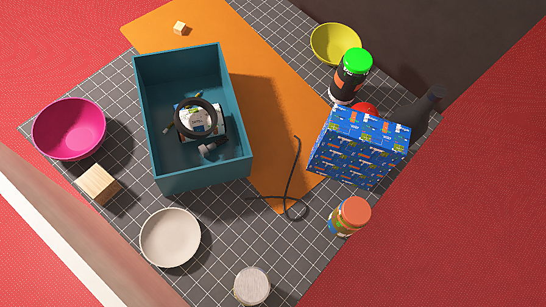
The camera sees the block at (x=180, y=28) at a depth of thirty-nine inches.
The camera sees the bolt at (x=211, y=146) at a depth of thirty-four inches.
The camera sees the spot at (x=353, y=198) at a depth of thirty inches.
